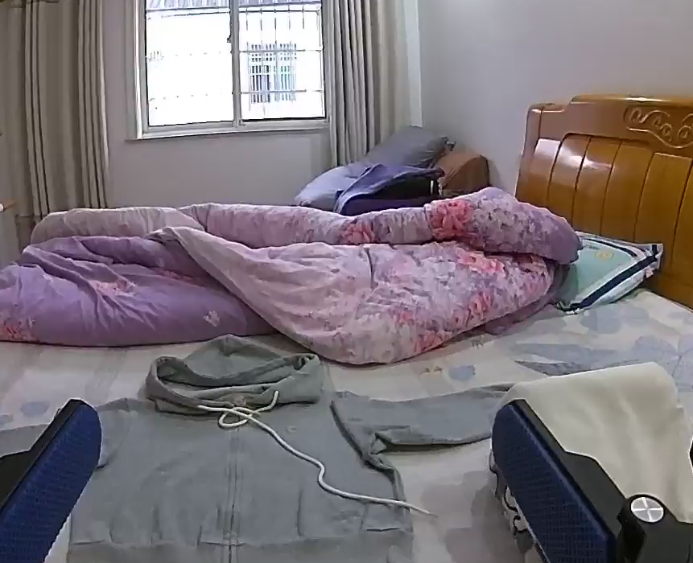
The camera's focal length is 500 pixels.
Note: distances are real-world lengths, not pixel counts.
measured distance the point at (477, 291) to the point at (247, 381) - 0.29 m.
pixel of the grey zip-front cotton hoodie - (233, 496)
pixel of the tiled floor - Not in the image.
